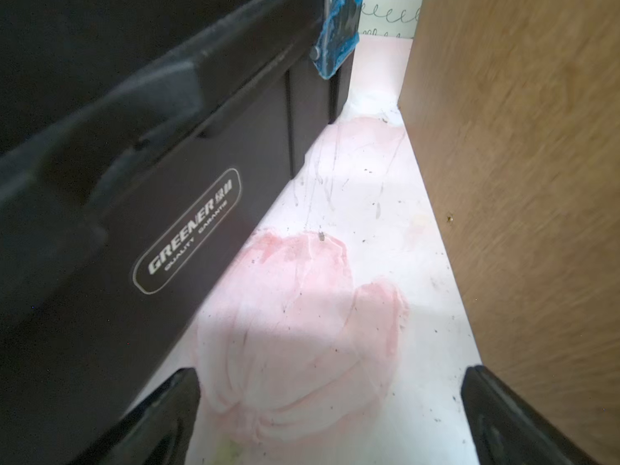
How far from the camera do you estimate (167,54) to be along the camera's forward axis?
8.0 cm

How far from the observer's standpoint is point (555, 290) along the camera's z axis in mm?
91

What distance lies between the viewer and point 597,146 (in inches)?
2.95

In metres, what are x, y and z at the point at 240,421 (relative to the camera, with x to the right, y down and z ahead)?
(-0.031, 0.080, 0.132)

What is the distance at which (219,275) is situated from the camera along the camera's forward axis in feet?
0.525

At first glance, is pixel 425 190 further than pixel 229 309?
Yes

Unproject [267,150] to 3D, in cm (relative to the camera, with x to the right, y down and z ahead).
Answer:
(-2.2, -4.1, 15.1)

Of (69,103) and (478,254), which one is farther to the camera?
(478,254)

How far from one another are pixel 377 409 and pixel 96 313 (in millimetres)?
118

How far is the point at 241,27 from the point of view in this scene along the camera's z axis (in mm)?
92

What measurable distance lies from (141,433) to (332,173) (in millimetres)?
174

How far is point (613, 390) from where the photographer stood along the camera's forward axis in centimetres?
7.4

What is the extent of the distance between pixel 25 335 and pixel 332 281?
0.123 metres

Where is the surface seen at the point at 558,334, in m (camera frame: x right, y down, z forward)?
(0.086, 0.033, 0.091)

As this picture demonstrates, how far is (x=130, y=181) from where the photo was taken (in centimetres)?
7.5

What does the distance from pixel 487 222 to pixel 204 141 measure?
0.129 metres

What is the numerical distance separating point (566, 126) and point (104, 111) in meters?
0.134

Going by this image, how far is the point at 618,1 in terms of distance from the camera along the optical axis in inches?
2.65

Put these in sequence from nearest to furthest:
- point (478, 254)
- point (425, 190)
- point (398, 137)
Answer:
1. point (478, 254)
2. point (425, 190)
3. point (398, 137)

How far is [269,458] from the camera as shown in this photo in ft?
0.407

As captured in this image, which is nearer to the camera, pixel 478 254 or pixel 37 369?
pixel 37 369

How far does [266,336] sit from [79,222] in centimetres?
10.3

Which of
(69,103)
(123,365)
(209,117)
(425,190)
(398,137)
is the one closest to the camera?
(69,103)
